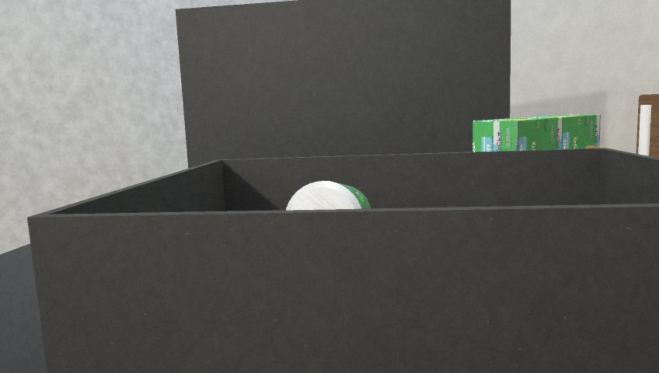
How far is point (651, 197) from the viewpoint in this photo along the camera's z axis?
0.411 m

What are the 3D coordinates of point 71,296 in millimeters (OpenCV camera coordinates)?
(-136, 58, 273)

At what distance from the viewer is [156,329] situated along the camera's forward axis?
0.887 ft

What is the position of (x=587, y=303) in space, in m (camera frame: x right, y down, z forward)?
(0.121, 0.055, 0.242)

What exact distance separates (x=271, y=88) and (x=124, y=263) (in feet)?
4.516

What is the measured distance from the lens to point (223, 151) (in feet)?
5.412

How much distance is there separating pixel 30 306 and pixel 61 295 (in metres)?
0.418

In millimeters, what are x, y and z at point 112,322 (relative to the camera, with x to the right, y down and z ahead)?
(-115, 72, 273)

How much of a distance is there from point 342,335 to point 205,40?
149.7cm

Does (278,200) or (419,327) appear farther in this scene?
(278,200)

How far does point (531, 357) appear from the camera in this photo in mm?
249

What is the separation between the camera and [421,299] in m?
0.251

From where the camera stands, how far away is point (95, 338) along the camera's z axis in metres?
0.276

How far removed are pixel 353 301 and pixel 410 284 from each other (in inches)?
1.16

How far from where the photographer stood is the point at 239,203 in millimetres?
561

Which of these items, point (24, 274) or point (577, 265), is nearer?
point (577, 265)

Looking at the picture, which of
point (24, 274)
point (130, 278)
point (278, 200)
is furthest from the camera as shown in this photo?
point (24, 274)

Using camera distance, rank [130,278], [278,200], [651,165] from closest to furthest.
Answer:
[130,278] < [651,165] < [278,200]

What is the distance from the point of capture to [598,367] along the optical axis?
24.6 centimetres

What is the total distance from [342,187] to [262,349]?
0.119m

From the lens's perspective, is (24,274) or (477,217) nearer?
(477,217)

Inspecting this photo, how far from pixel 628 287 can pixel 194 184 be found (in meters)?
0.360

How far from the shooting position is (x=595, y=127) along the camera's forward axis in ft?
2.140
